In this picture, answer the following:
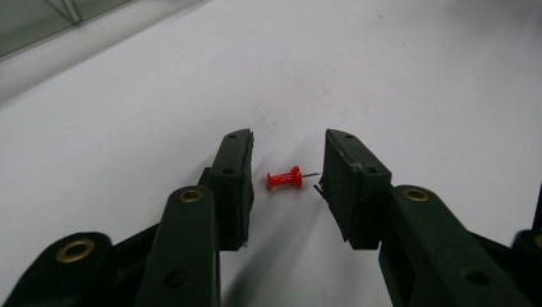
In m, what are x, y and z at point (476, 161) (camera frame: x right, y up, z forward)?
(0.105, -0.004, 0.141)

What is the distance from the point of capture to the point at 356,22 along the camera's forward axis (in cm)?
18.0

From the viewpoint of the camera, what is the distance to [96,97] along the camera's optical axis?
0.396 feet

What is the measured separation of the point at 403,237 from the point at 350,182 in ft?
0.062

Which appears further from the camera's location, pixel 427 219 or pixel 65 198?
pixel 65 198

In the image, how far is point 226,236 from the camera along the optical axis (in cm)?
7.3

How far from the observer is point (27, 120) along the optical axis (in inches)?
4.35

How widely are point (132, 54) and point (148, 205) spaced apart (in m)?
0.079

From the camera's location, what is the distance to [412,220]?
60 millimetres

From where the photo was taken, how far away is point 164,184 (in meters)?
0.108

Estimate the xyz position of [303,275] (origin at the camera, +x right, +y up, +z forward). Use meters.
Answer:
(0.012, -0.044, 0.101)

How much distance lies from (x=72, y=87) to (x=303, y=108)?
105mm

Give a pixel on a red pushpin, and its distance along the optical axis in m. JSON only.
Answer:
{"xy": [285, 179], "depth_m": 0.114}

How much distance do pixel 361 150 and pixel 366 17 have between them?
5.60 inches

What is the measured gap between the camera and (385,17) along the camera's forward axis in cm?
18.9

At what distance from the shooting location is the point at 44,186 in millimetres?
100

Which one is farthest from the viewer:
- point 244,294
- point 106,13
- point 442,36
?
point 442,36

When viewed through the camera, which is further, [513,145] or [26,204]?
[513,145]
